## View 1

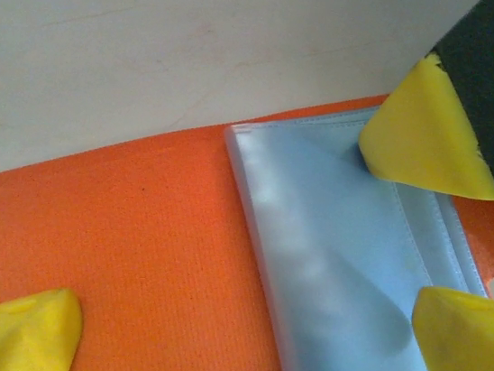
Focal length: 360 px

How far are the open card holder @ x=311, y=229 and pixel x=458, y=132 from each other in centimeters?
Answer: Approx. 4.9 centimetres
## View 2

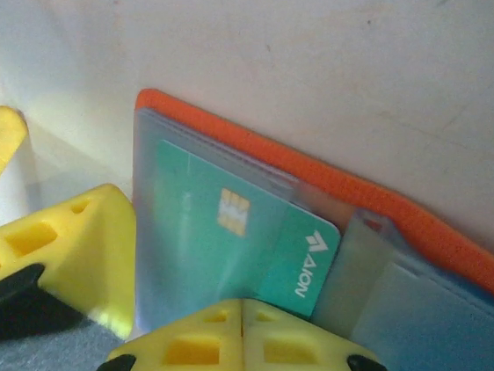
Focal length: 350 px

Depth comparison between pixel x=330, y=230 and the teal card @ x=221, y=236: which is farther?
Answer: The teal card @ x=221, y=236
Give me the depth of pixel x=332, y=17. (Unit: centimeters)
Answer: Approx. 6.2 centimetres
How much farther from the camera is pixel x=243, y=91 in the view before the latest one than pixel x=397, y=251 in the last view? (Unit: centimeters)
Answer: 5.2 centimetres
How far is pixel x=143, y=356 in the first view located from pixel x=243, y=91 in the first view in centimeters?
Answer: Approx. 8.6 centimetres
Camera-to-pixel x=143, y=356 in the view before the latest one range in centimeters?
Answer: Approx. 9.9 centimetres
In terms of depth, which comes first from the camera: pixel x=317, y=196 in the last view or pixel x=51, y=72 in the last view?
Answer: Pixel x=317, y=196 in the last view
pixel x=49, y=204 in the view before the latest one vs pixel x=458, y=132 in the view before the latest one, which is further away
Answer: Pixel x=49, y=204 in the view before the latest one
